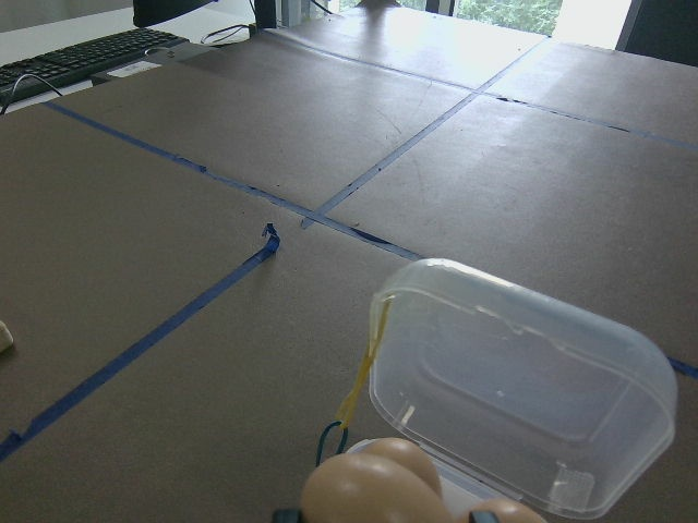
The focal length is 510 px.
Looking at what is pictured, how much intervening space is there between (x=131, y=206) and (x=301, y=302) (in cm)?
19.5

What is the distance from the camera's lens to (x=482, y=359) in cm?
19.1

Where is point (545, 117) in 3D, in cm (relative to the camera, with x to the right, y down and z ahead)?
(25.8, -19.4, 66.6)

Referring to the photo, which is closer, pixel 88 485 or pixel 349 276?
pixel 88 485

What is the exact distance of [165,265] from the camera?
38.5 cm

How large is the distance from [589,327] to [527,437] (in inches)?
3.14

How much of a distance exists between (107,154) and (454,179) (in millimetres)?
356

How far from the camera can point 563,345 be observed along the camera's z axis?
0.521ft

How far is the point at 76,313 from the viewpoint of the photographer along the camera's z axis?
340mm

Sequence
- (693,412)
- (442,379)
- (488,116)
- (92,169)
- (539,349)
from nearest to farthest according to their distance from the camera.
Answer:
(539,349), (442,379), (693,412), (92,169), (488,116)

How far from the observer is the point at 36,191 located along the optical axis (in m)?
0.456

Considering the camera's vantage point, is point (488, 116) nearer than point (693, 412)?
No

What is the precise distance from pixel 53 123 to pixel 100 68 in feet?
1.425

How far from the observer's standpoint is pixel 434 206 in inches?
18.69

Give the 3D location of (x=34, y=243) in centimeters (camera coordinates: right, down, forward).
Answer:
(-24.7, -1.6, 39.6)

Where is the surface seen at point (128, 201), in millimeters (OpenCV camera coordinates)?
(-197, -57, 452)

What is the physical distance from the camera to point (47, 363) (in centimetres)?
30.6

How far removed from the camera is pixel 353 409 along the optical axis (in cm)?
29.2

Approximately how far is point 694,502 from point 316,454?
7.72 inches

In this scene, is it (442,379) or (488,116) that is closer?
(442,379)

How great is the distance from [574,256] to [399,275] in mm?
296

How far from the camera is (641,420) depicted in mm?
167

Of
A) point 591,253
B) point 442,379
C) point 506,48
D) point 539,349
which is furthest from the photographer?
point 506,48
